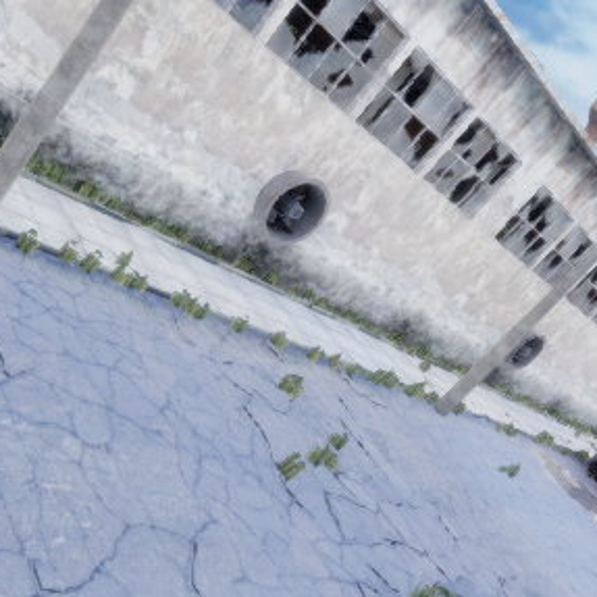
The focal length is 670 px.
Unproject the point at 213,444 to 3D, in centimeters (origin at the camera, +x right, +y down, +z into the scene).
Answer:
(-140, 226, 1060)

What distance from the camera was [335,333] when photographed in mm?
21768

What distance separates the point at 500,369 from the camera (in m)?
34.2

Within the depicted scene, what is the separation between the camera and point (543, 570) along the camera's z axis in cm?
1725

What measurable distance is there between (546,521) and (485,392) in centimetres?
1153

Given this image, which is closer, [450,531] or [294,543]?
[294,543]

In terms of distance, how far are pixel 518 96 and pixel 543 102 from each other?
1349mm

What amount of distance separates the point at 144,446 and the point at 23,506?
8.30 feet

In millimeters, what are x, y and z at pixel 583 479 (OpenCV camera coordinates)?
(11892, 7574, 31253)

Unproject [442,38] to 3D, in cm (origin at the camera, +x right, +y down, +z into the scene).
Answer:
(385, -724, 1862)

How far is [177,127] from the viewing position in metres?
15.9

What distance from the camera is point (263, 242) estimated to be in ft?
65.7

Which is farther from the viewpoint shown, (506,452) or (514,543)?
(506,452)

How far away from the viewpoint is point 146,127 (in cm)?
1539

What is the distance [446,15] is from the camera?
1816 cm

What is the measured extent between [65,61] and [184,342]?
5847 mm

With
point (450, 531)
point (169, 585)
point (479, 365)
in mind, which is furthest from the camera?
point (479, 365)

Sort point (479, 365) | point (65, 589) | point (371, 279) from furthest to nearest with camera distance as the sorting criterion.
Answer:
point (371, 279) > point (479, 365) > point (65, 589)

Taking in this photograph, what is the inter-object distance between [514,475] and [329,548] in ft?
44.4

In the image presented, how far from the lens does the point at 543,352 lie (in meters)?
35.6

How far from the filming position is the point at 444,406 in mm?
22603

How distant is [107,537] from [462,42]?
55.1 ft

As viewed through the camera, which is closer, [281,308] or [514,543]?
[514,543]
